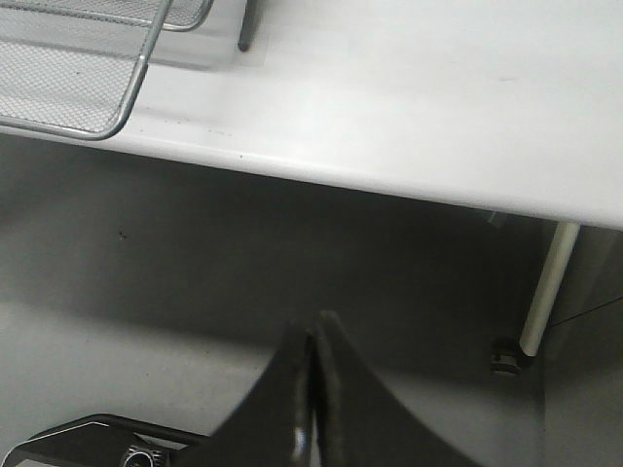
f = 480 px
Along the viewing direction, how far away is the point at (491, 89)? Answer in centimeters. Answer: Roughly 44cm.
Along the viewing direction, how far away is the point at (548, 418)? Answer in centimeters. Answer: Roughly 92cm.
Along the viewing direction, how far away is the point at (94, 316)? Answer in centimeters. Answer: Roughly 109cm.
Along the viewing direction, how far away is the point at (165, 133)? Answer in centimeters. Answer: Roughly 42cm.
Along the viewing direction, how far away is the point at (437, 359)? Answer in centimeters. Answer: Roughly 103cm.
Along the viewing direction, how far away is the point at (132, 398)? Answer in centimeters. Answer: Roughly 102cm.
